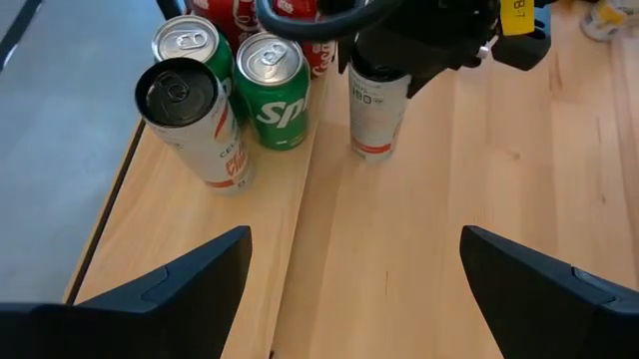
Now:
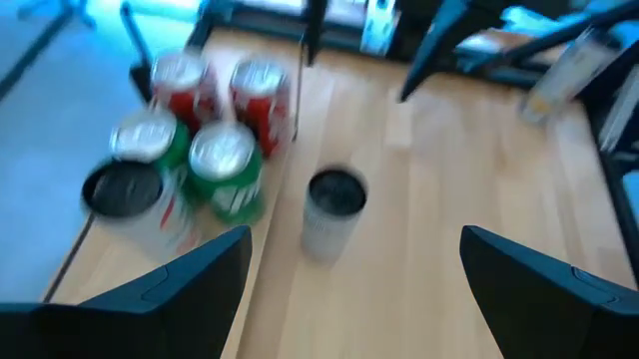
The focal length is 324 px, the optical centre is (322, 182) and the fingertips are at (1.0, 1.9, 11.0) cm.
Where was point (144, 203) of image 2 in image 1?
[197, 111]
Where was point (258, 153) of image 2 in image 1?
[305, 67]
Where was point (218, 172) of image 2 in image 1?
[267, 83]
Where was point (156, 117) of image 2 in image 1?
[197, 22]
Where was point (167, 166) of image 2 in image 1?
[215, 74]
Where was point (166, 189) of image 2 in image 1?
[220, 94]
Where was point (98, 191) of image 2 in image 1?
[151, 96]
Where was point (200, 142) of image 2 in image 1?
[246, 51]
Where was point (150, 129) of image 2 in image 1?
[193, 33]
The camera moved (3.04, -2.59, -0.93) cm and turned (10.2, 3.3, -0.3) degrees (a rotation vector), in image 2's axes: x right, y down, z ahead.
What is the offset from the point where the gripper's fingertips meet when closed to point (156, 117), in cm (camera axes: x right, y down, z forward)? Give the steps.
In image 1: (197, 22)
Lens distortion: small
With the camera's turn undone = (197, 22) rotated by (-10.2, -3.3, 0.3) degrees = (185, 85)
Shift in y = 85 - 117 = -32 px
Pixels from centre = 85 - 182 = -97 px
Depth = (focal length * move down - pixels from centre * move ahead) / shift = (324 * (-2.59) - (-97) * (-0.93)) / (-32) = (-839.16 - 90.21) / (-32) = -929.37 / (-32) = 29.0 cm
Right of the camera ~ -15.0 cm
Down from the camera ~ -5.9 cm
Offset = (right, down, depth) - fingertips = (-15.0, -5.9, 29.0) - (1.0, 1.9, 11.0) = (-16.0, -7.8, 18.0) cm
Is that point where the fingertips would close? no
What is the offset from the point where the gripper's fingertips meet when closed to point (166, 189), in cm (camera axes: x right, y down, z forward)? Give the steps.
In image 1: (220, 94)
Lens distortion: small
With the camera's turn undone = (220, 94) rotated by (-10.2, -3.3, 0.3) degrees = (203, 152)
Shift in x = 203 - 166 = 37 px
Pixels from centre = 203 - 322 = -119 px
Depth = (focal length * move right - pixels from centre * move ahead) / shift = (324 * 3.04 - (-119) * (-0.93)) / 37 = (984.96 - 110.67) / 37 = 874.29 / 37 = 23.6 cm
Right of the camera = (x - centre x) * depth / focal length = (166 - 322) * 23.6 / 324 = -11.4 cm
Down from the camera = (y - centre y) * depth / focal length = (189 - 182) * 23.6 / 324 = 0.5 cm
Offset = (right, down, depth) - fingertips = (-11.4, 0.5, 23.6) - (1.0, 1.9, 11.0) = (-12.4, -1.4, 12.6) cm
Is that point where the fingertips would close? no
